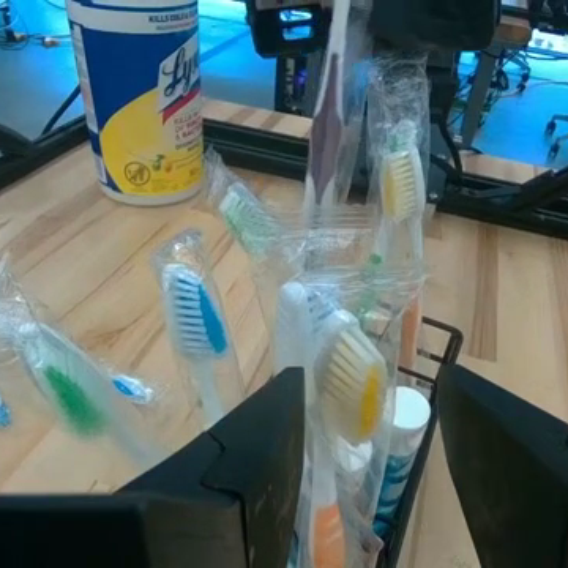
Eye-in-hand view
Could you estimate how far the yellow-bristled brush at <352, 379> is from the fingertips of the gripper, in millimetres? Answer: 5 mm
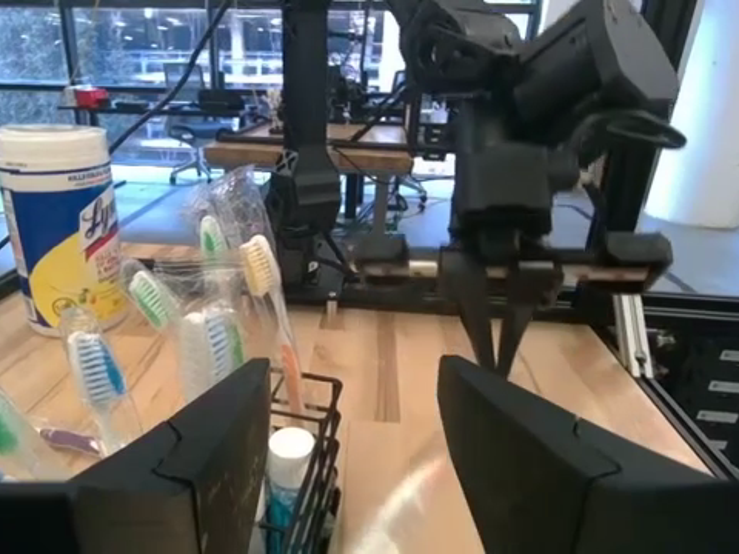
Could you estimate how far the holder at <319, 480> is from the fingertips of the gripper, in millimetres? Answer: 172 mm
